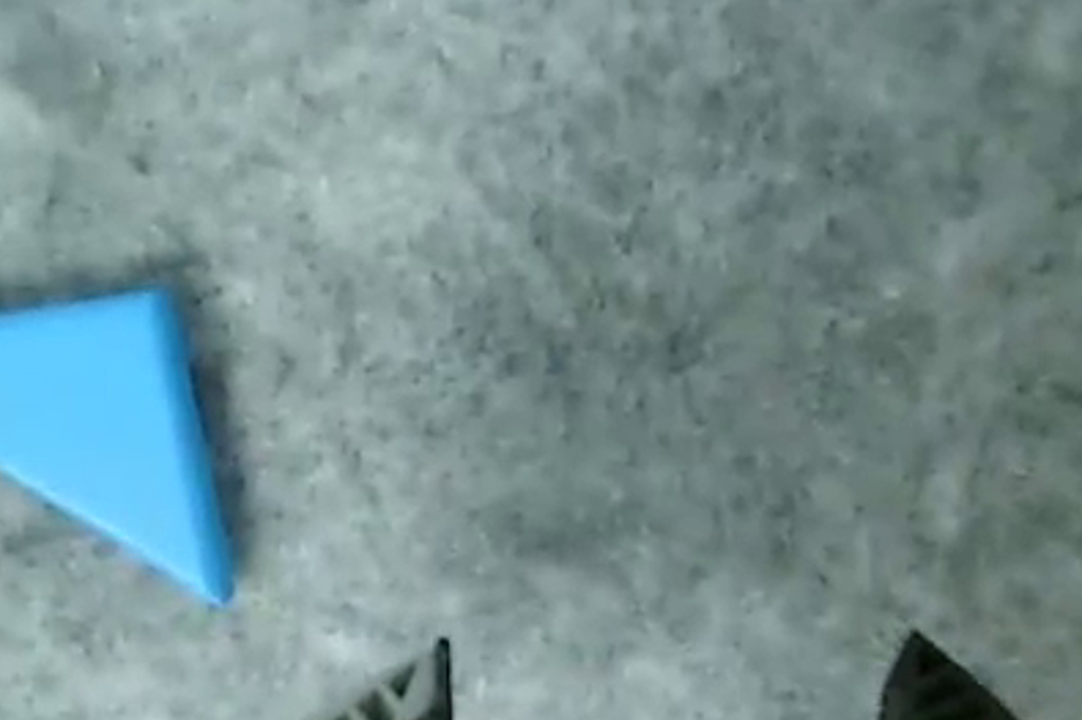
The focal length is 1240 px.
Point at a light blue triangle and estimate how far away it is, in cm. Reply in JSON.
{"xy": [72, 412], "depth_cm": 12.6}
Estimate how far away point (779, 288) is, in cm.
13.0
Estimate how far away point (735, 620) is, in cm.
13.9
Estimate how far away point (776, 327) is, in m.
0.13
